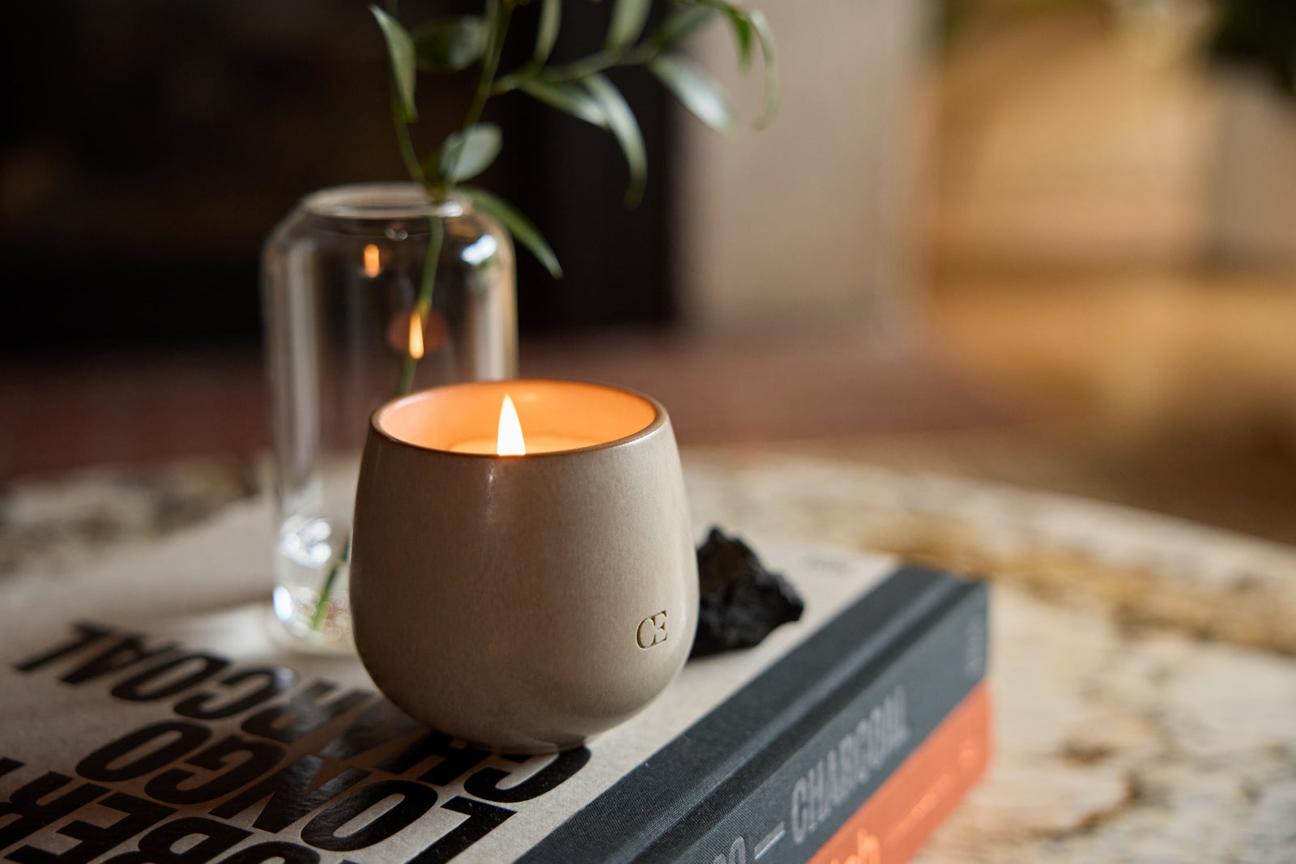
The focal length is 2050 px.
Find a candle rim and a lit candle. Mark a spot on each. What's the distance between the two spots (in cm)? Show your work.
Candle rim: at (522, 381), depth ≈ 57.5 cm
Lit candle: at (524, 559), depth ≈ 51.1 cm
Offset across the image ≈ 4.6 cm
Depth offset = 57.5 − 51.1 = 6.4 cm
Total distance = √(offset across the image² + depth offset²) = √(4.6² + 6.4²) = 7.9 cm
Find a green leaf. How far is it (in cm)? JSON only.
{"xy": [622, 132], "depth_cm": 65.0}
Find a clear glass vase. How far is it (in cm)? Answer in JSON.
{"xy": [367, 358], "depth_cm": 65.8}
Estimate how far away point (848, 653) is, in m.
0.612
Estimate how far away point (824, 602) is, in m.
0.649
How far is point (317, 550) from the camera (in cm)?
65.3
